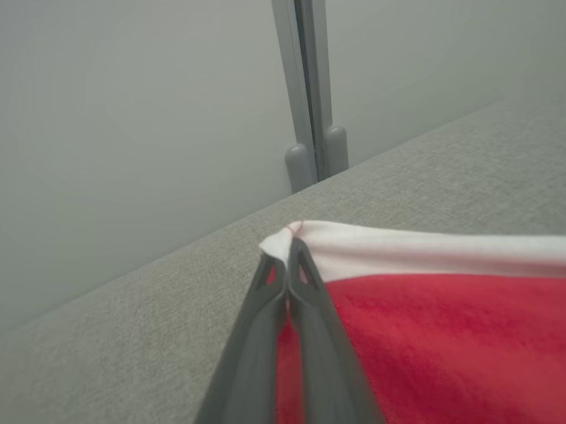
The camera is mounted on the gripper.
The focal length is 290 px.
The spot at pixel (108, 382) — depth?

0.112 m

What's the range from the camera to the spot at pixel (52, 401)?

0.112 m

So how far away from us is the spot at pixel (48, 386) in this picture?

0.118 m

